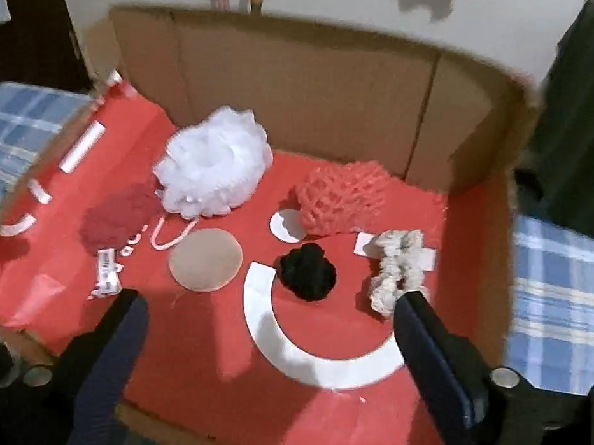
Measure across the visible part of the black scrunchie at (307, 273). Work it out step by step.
Real size ≈ 4.1 cm
Edges: (290, 250), (324, 299)
Apparent size = √((324 - 290)² + (299 - 250)²) = 60 px
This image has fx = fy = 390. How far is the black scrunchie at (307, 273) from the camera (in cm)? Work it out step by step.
Distance from the camera = focal length · real size / apparent size = 390 · 4.1 / 60 = 26.6 cm
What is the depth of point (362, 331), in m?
0.259
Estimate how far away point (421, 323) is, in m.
0.094
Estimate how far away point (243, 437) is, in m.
0.212
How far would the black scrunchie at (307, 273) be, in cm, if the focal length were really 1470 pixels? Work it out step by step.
Distance from the camera = focal length · real size / apparent size = 1470 · 4.1 / 60 = 100.4 cm
